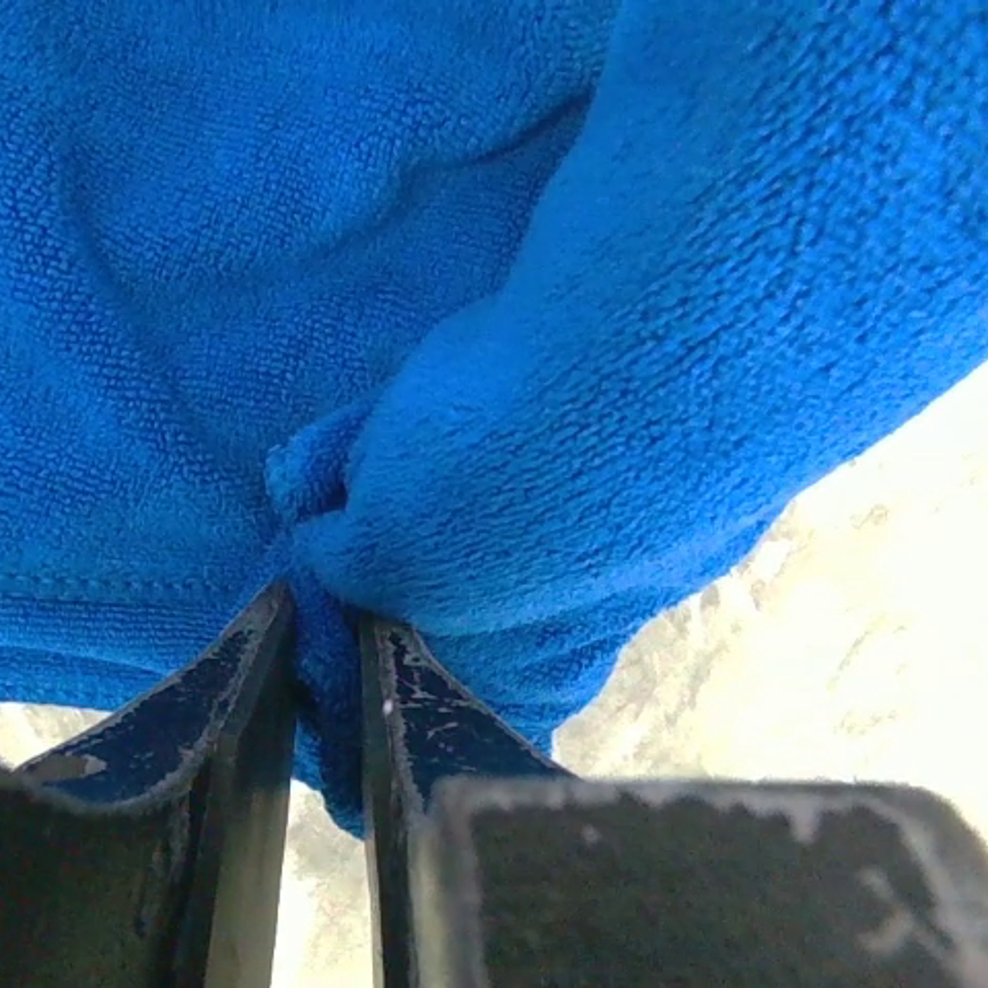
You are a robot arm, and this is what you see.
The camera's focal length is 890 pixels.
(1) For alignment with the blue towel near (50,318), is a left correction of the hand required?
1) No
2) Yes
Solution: 2
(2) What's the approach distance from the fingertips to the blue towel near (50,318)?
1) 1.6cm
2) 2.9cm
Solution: 1
